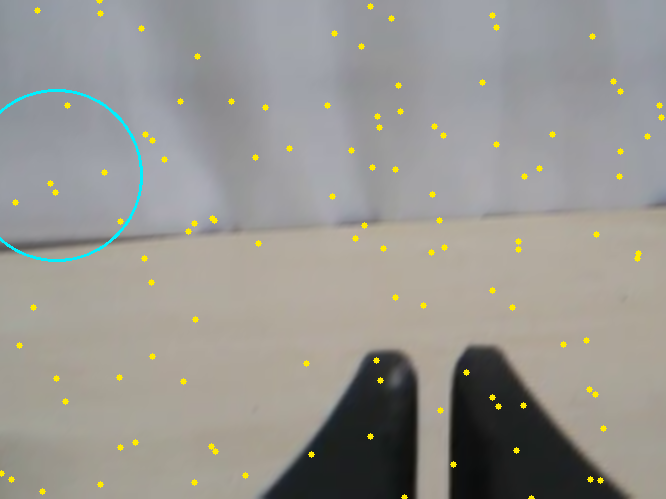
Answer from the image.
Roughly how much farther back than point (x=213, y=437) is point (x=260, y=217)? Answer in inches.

8.6

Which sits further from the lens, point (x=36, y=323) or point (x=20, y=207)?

point (x=20, y=207)

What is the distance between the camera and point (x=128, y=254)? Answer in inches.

27.1

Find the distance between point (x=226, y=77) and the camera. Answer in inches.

25.8

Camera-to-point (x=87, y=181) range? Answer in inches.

27.3

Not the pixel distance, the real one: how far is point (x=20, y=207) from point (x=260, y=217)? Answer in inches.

6.6

